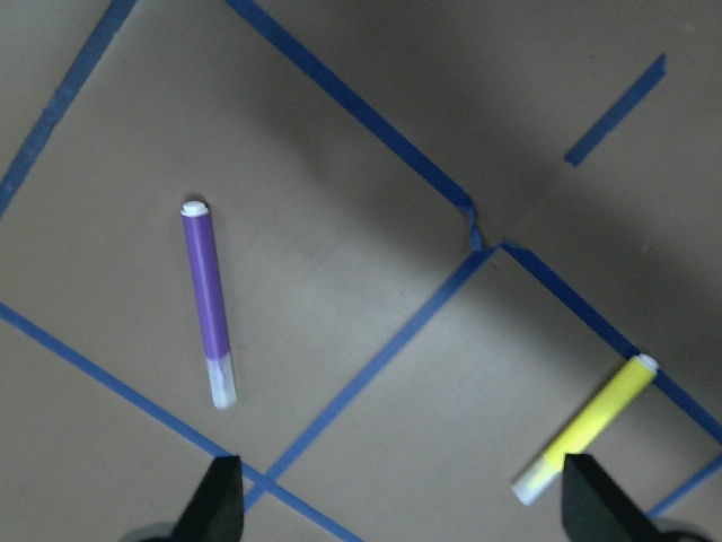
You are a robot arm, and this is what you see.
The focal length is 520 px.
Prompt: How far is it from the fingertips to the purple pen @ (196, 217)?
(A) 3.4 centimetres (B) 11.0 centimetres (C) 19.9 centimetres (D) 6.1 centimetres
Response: C

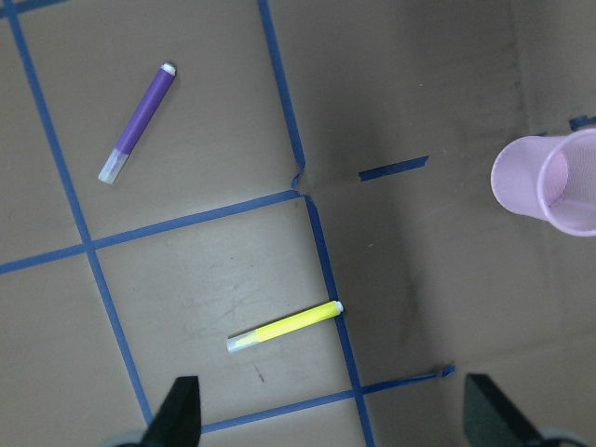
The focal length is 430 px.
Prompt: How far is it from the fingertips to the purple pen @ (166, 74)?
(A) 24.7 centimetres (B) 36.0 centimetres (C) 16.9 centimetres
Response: B

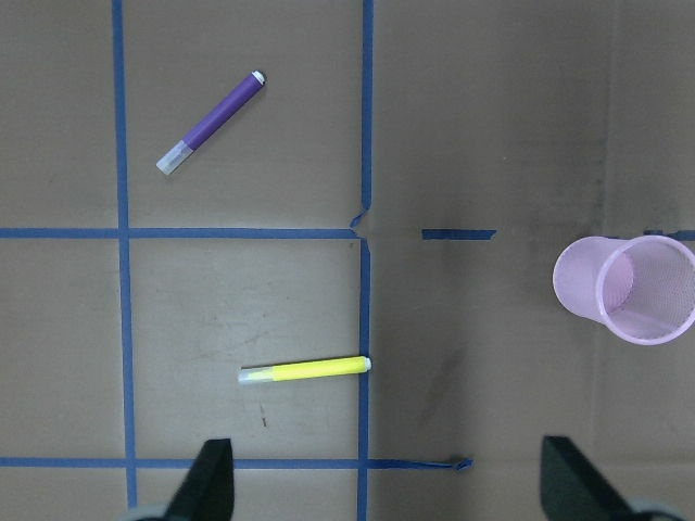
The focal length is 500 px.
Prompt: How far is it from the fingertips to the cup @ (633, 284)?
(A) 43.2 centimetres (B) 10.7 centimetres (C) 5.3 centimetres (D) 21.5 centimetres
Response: A

